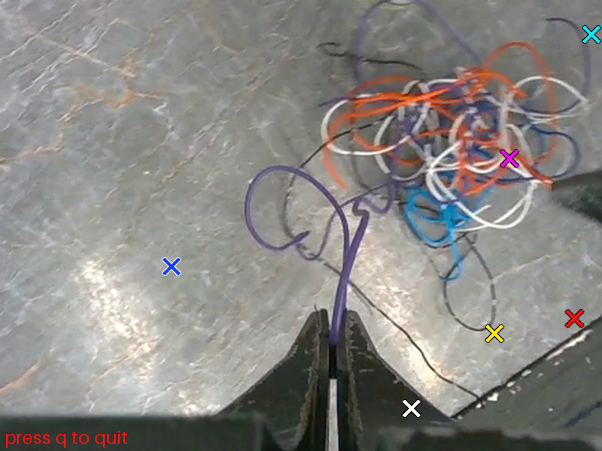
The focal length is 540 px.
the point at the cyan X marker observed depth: 38.5 cm.
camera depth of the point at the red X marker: 39.4 cm.
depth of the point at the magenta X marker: 36.5 cm.
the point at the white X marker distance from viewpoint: 7.9 cm.
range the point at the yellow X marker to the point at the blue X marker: 23.4 cm.
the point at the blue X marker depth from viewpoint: 33.9 cm.
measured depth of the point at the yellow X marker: 38.2 cm.
